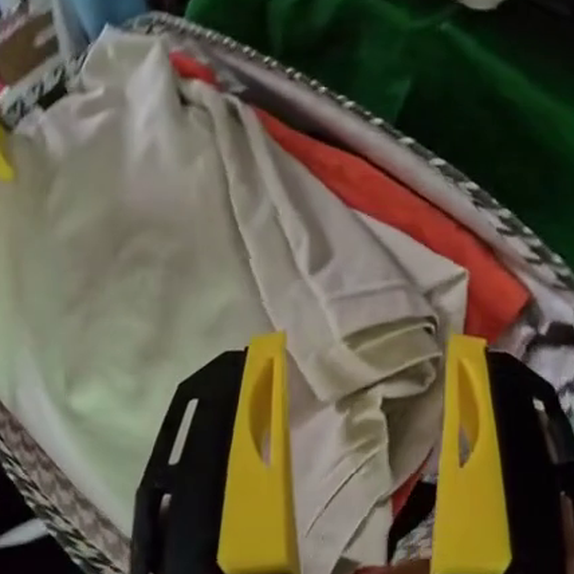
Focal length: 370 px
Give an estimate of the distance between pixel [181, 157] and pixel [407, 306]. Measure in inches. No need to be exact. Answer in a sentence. The segment joining pixel [181, 157] and pixel [407, 306] has a length of 10in.
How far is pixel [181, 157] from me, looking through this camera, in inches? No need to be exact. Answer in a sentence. The camera is separated from pixel [181, 157] by 13in.
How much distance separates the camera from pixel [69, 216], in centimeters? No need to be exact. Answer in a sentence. From the viewpoint of this photo, pixel [69, 216] is 33cm away.
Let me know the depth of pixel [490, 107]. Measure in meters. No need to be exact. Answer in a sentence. Pixel [490, 107] lies at roughly 0.29m from the camera.
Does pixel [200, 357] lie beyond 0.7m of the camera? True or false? False.
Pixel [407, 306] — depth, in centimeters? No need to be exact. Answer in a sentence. The estimated depth of pixel [407, 306] from the camera is 26cm.
